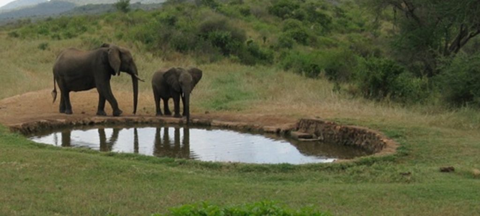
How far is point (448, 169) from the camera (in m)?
10.758
